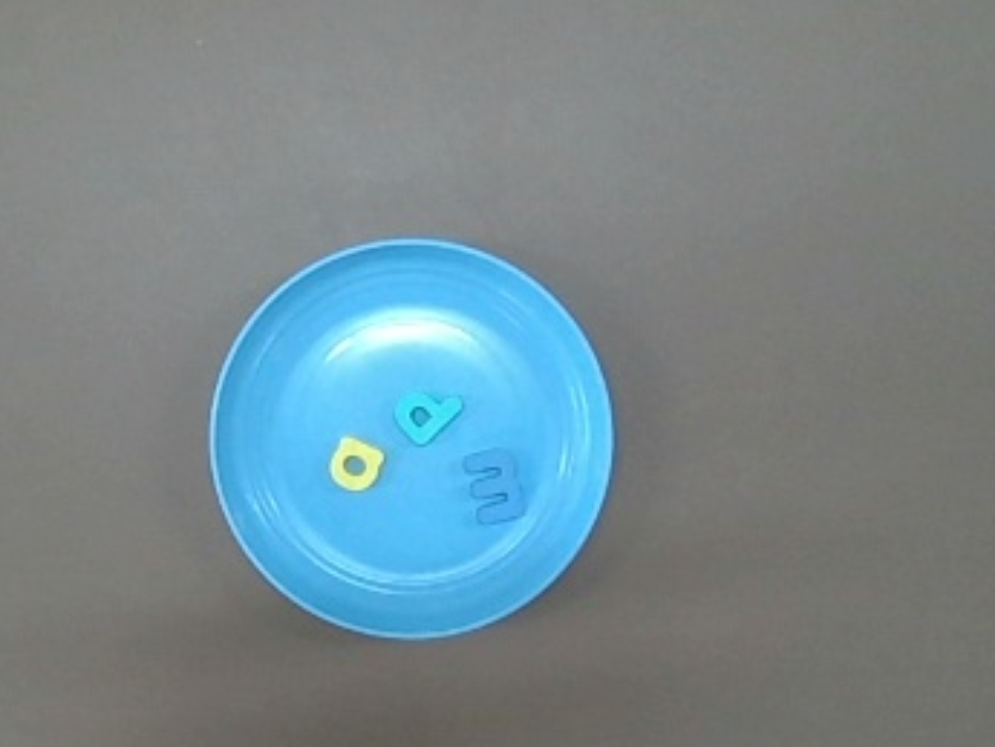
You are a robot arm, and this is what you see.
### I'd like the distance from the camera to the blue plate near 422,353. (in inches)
22.2 in

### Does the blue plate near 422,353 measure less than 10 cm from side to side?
no

